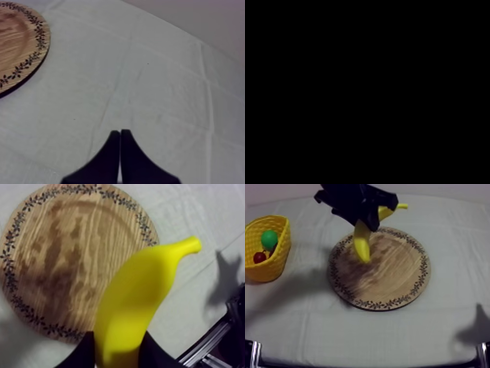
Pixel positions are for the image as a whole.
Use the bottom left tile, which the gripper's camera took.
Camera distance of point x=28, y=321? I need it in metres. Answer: 0.324
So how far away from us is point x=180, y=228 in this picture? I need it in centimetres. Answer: 41.1
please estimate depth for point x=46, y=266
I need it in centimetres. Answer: 33.7
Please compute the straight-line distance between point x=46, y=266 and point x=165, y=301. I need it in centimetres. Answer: 25.6
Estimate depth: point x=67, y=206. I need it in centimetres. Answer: 34.3
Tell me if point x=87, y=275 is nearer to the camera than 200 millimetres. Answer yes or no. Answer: no
